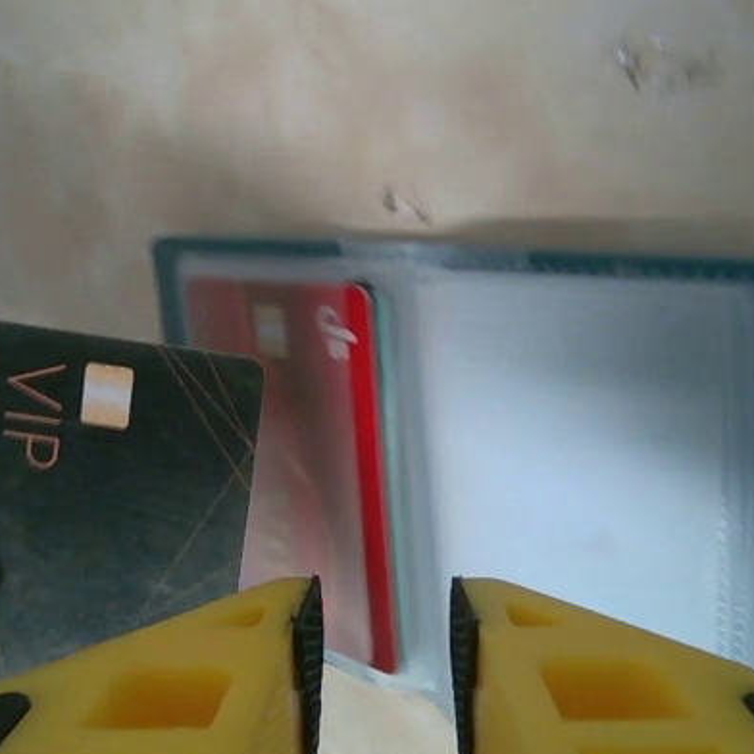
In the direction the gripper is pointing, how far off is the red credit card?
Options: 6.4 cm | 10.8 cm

6.4 cm

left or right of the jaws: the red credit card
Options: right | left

left

